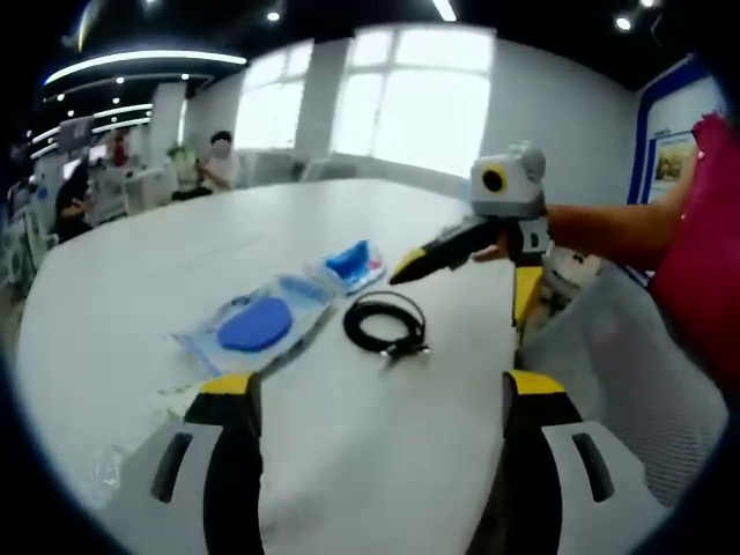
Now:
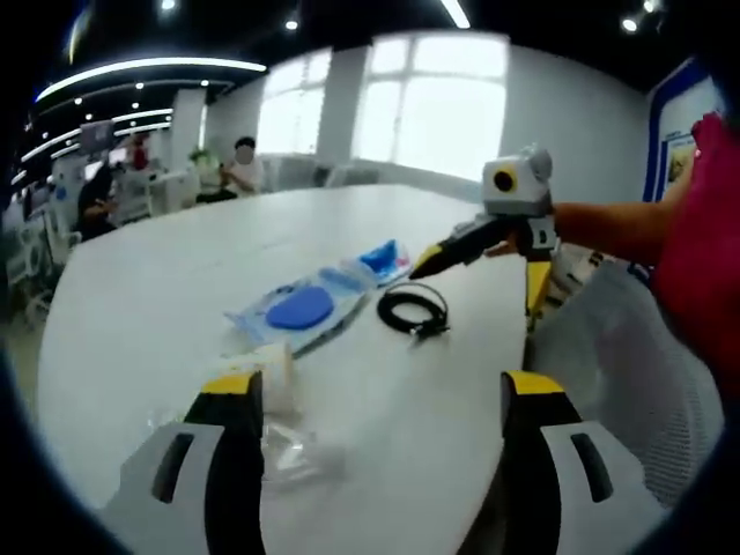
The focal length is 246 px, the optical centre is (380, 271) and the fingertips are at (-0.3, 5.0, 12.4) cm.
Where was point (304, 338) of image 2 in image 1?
[257, 362]
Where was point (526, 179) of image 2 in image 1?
[518, 179]
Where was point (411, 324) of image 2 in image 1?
[382, 343]
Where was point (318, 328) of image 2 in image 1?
[273, 350]
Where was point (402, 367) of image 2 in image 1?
[372, 393]
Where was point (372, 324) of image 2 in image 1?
[338, 341]
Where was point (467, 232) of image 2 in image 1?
[453, 235]
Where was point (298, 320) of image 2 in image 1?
[252, 340]
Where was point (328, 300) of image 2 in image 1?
[287, 313]
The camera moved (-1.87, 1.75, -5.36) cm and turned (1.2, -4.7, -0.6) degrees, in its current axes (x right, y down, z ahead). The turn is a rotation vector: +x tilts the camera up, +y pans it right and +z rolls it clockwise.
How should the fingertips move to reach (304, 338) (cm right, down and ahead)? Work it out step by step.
Match in image 1: (257, 362)
Lens distortion: too large to triangulate
Depth by eye ≈ 29.0 cm
Right of the camera ≈ -9.4 cm
Down from the camera ≈ 8.4 cm
Offset = (right, down, depth) − fingertips = (-9.4, 8.4, 29.0) − (-0.3, 5.0, 12.4) = (-9.1, 3.4, 16.6) cm
Between the fingers? no
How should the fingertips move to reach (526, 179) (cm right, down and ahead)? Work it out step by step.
Match in image 1: (518, 179)
Lens distortion: too large to triangulate
Depth by eye ≈ 21.0 cm
Right of the camera ≈ 15.2 cm
Down from the camera ≈ -9.5 cm
Offset = (right, down, depth) − fingertips = (15.2, -9.5, 21.0) − (-0.3, 5.0, 12.4) = (15.5, -14.5, 8.6) cm
Between the fingers? no
